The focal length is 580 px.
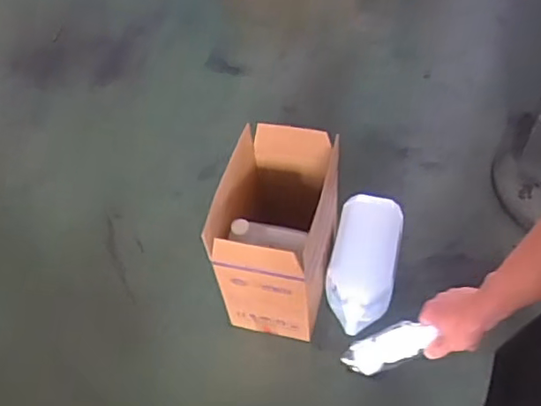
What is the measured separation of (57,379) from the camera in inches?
59.39

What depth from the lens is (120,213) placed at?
176.6cm

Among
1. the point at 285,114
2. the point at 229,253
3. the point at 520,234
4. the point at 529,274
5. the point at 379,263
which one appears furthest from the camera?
the point at 285,114

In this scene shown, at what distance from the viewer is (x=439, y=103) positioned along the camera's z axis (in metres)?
2.041

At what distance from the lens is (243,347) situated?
159.5cm

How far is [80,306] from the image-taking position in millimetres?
1587

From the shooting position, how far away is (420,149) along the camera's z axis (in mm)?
1908

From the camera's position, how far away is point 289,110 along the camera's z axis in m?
2.021

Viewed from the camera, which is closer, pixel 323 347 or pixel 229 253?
pixel 229 253

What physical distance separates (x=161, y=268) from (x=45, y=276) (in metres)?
0.317

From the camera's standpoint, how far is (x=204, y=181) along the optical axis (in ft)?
5.910

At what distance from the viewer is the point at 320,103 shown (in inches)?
80.05

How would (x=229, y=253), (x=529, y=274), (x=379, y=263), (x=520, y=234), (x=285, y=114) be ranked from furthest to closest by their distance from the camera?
(x=285, y=114)
(x=520, y=234)
(x=379, y=263)
(x=229, y=253)
(x=529, y=274)

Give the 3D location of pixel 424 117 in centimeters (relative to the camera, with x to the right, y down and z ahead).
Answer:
(53.5, -29.5, 201.2)

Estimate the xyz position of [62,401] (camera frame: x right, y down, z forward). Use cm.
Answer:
(-53.6, 51.0, 149.6)

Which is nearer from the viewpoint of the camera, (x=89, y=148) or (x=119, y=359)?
(x=119, y=359)

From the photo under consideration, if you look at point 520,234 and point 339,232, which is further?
point 520,234

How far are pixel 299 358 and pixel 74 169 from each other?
116.8 cm

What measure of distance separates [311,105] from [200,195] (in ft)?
1.764

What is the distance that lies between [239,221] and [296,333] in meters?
0.357

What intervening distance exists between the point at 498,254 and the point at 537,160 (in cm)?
32.4

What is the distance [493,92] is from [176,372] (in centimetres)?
141.9

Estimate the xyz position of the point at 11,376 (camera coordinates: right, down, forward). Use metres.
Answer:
(-0.662, 0.443, 1.483)
